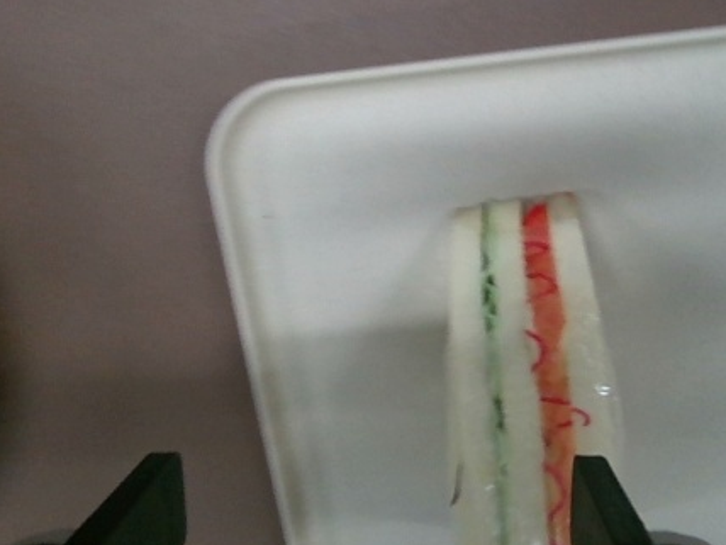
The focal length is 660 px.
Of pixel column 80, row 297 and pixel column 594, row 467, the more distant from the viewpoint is pixel column 80, row 297.
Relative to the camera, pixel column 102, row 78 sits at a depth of 263 millimeters.
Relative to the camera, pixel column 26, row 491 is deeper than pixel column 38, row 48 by 65 millimeters.
